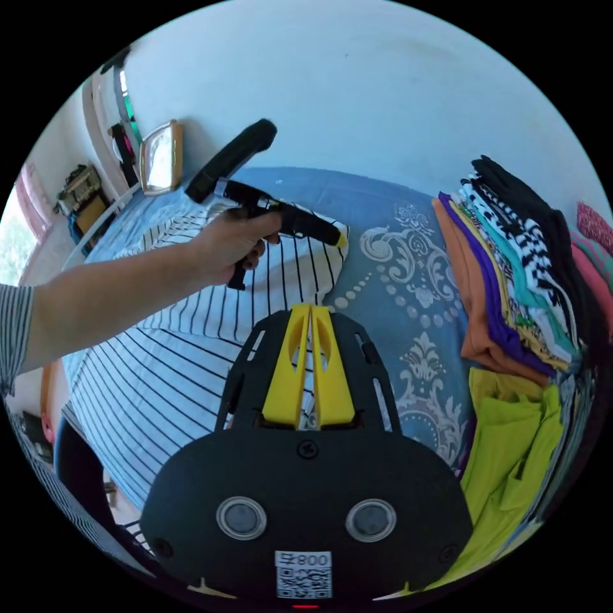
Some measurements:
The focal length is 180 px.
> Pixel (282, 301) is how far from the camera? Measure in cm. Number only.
35.5
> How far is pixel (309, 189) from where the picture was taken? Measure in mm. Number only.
563
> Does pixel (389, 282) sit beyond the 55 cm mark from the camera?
no
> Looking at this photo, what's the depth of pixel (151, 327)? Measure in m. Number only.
0.345
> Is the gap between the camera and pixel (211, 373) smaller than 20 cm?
no
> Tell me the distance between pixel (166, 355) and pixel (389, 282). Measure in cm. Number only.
51.8
